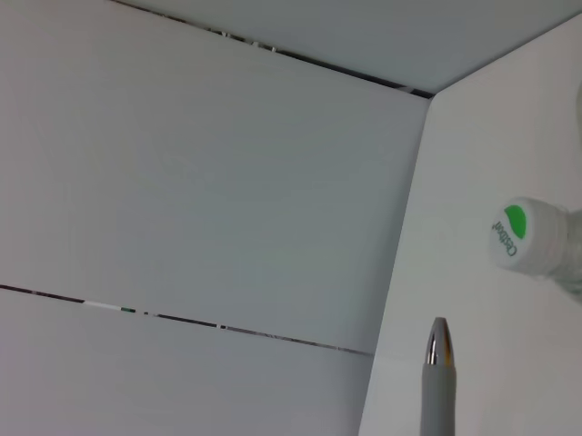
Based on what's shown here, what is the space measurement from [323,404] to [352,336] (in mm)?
110

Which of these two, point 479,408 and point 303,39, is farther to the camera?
point 303,39

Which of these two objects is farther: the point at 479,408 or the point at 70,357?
the point at 70,357

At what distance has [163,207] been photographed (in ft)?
2.526

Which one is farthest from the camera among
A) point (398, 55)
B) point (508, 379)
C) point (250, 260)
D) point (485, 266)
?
point (250, 260)

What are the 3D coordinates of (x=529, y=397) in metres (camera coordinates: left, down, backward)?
(-0.197, 0.151, -0.471)

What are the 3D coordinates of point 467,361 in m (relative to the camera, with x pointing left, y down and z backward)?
(-0.176, 0.148, -0.573)

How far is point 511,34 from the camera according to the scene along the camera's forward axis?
59.5 cm

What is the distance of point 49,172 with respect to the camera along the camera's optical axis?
0.739 meters

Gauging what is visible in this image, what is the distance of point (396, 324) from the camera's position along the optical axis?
0.761 meters

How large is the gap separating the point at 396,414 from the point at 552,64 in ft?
1.467

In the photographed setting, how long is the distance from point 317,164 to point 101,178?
303 millimetres

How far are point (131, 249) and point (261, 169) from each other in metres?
0.213

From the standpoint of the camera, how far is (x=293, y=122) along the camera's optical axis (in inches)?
31.41

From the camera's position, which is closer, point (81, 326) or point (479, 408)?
point (479, 408)

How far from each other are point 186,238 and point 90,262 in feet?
0.432

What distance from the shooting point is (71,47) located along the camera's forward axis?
0.732m

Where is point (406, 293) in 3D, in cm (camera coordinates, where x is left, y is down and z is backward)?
(-14.9, 10.2, -75.5)

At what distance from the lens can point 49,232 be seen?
0.744 m

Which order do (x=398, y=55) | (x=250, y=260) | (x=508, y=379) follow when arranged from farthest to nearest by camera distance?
(x=250, y=260)
(x=398, y=55)
(x=508, y=379)

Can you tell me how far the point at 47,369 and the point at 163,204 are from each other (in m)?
0.268

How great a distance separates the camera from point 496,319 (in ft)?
1.781

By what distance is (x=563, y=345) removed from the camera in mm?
447
